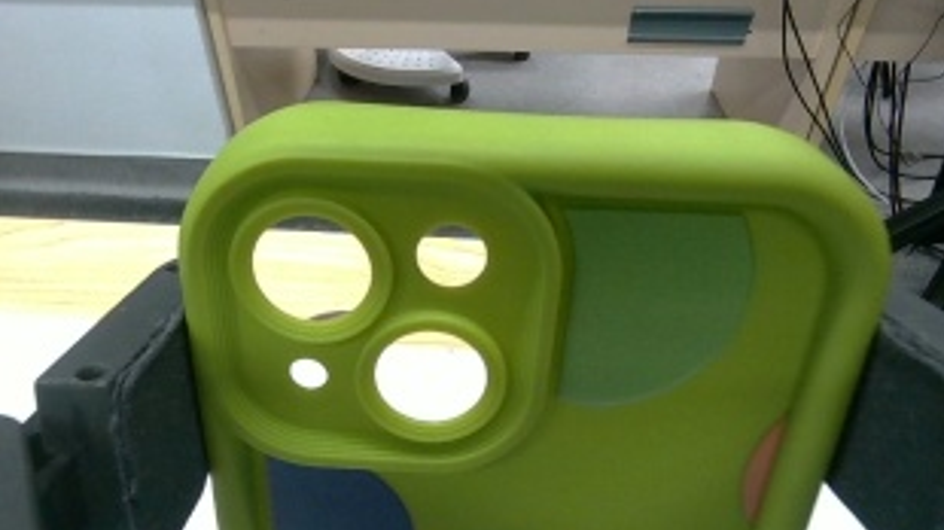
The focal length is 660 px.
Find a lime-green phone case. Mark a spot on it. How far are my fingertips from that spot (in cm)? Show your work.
Where the fingertips would meet: pixel (492, 279), depth: about 11.2 cm
Lime-green phone case: pixel (668, 309), depth: about 6.6 cm
Ahead = object depth - fingertip depth = 6.6 - 11.2 = -4.6 cm
Right of the fingertips: about 1.4 cm
Down from the fingertips: about 0.0 cm
Total distance = sqrt(ahead^2 + right^2 + down^2) = sqrt((-4.6)^2 + 1.4^2 + 0.0^2) = 4.8 cm
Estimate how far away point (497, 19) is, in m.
1.24
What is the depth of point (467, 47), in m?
1.28
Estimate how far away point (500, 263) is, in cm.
6.3
